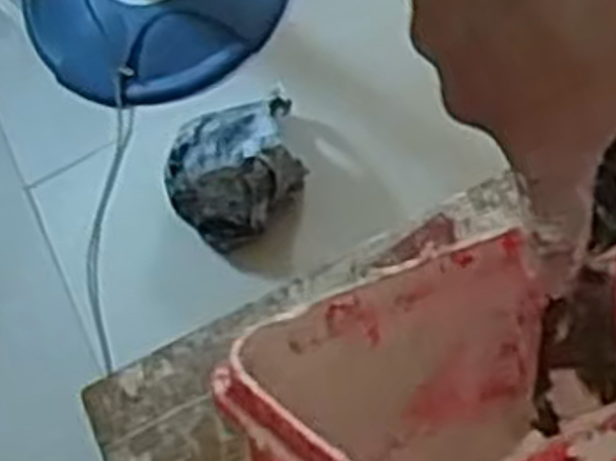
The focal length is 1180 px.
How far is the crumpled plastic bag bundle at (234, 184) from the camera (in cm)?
151.5
